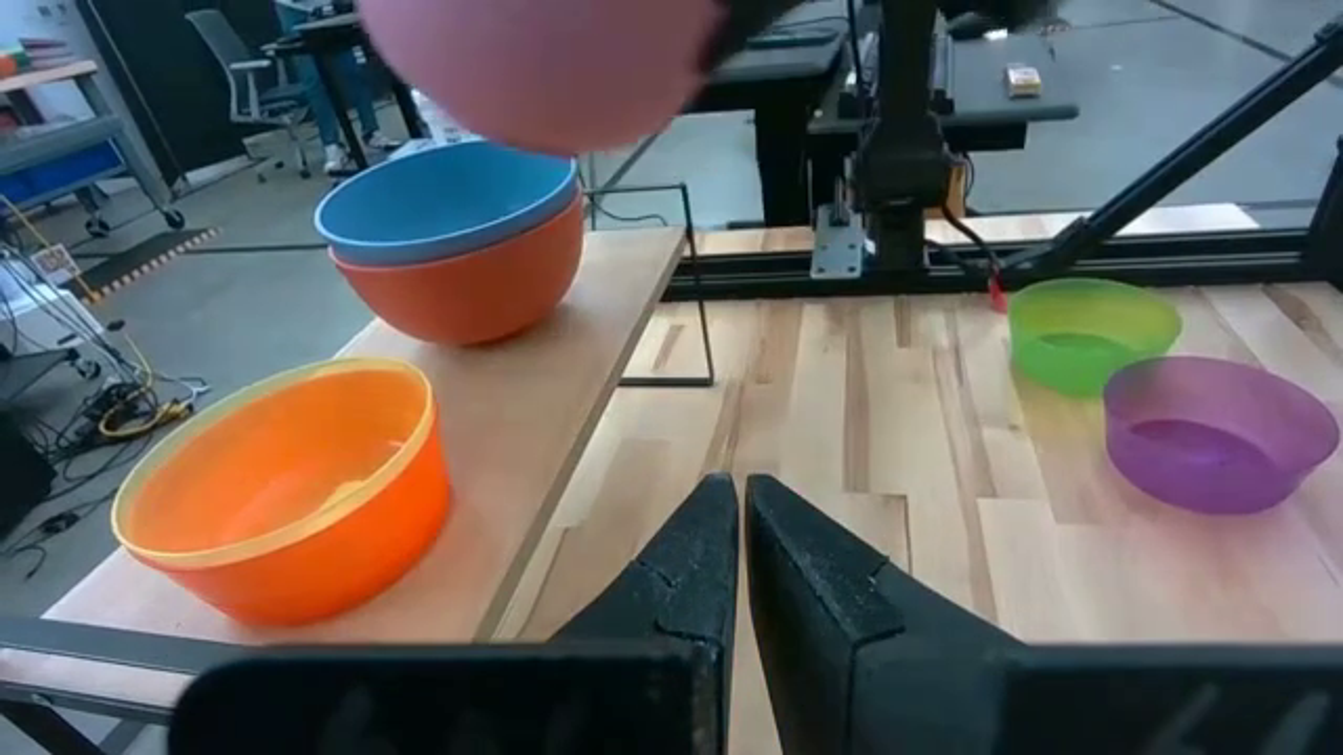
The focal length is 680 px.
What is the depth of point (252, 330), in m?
2.924
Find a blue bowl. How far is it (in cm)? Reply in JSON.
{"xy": [450, 198], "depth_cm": 44.6}
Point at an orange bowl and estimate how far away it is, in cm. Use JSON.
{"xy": [282, 504], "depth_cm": 30.4}
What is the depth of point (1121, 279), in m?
0.628
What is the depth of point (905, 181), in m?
0.598
